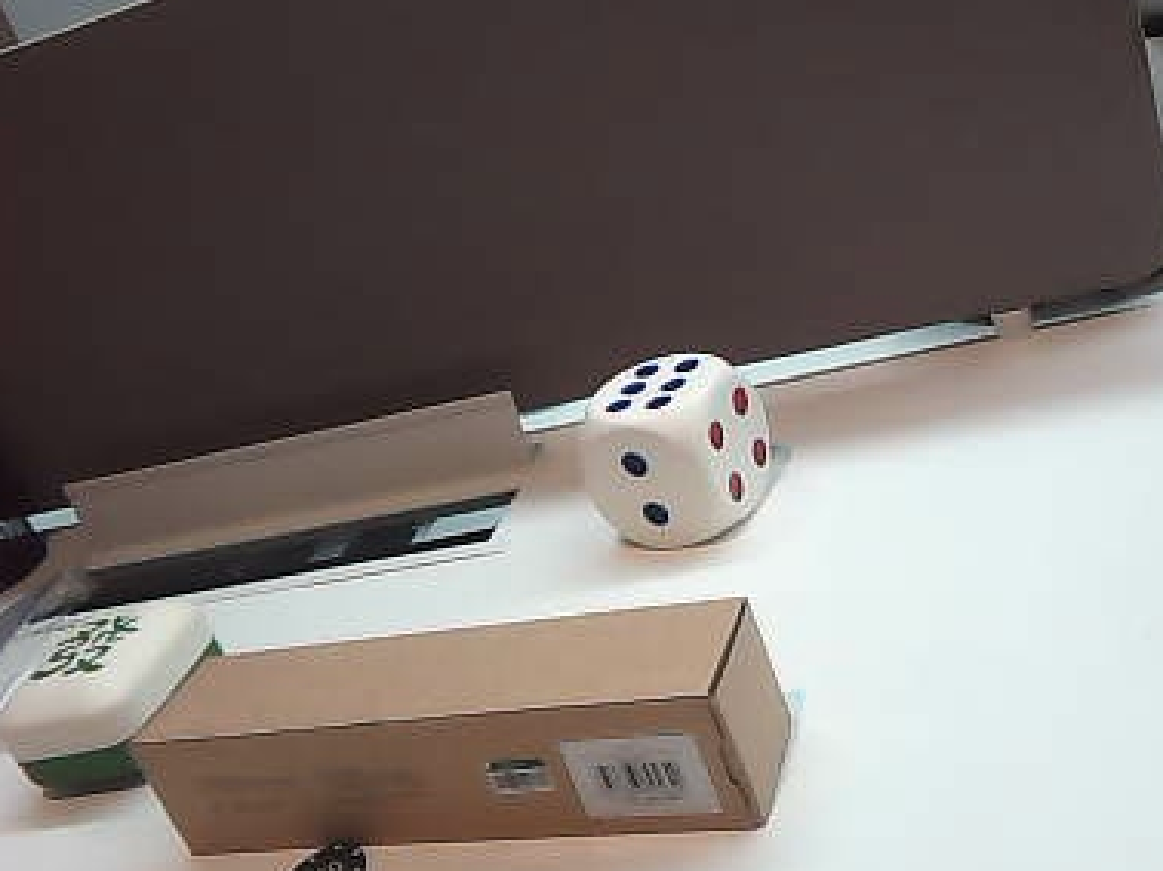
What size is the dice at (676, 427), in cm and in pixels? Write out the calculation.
Physical span ~ 10.6 cm
Endpoints: (676, 355), (676, 546)
Span in pixels = 546 - 355 = 191 px
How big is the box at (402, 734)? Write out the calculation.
Physical span ~ 29.7 cm
Endpoints: (137, 751), (784, 710)
Span in pixels = sqrt((784 - 137)**2 + (751 - 710)**2) = 648 px
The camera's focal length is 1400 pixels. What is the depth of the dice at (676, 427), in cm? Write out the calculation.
Distance from the camera = focal length * physical span / span in pixels = 1400 * 10.6 / 191 = 77.7 cm
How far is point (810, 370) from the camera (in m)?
0.912
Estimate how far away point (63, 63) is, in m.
0.868
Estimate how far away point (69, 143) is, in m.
0.897
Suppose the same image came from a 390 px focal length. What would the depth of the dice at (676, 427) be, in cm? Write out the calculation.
Distance from the camera = focal length * physical span / span in pixels = 390 * 10.6 / 191 = 21.6 cm
